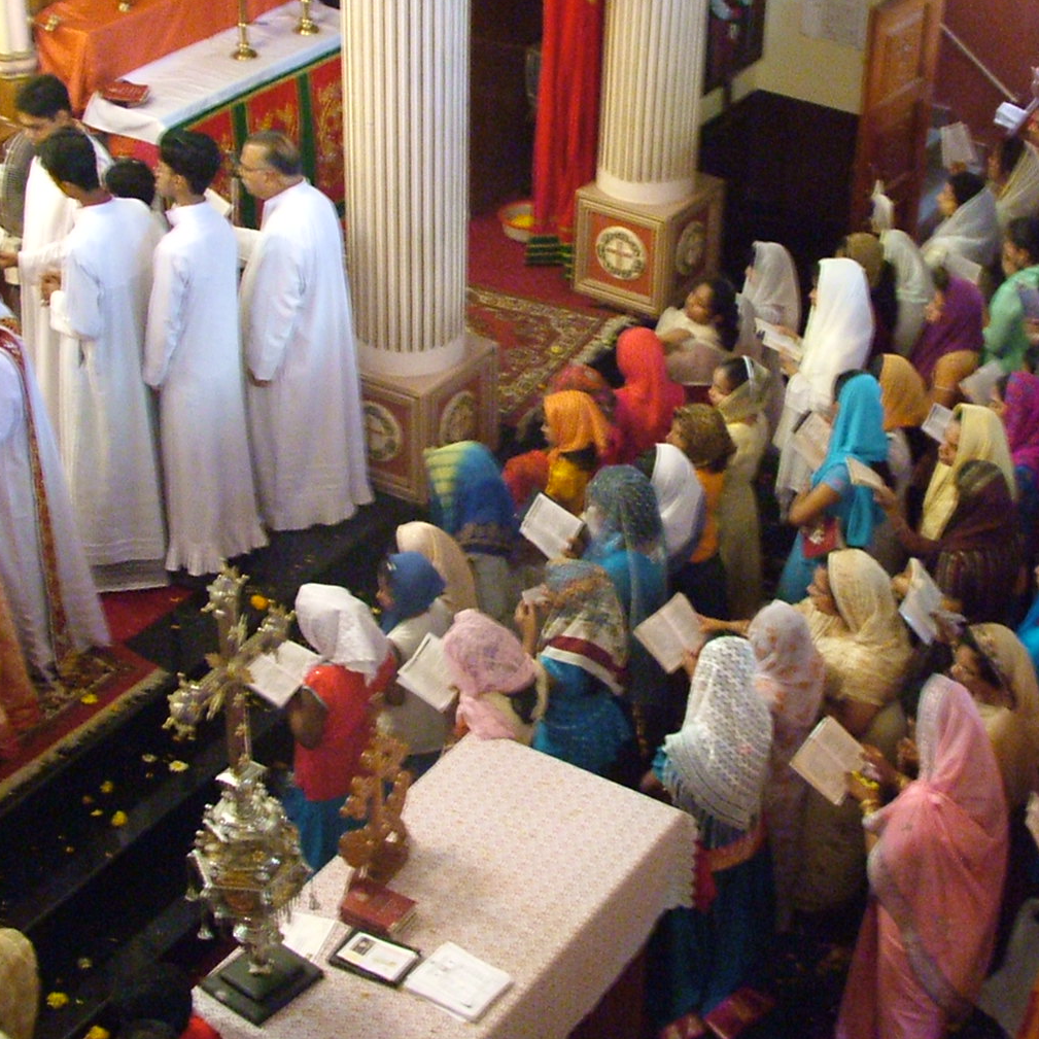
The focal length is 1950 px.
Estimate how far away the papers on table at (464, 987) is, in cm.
476.2
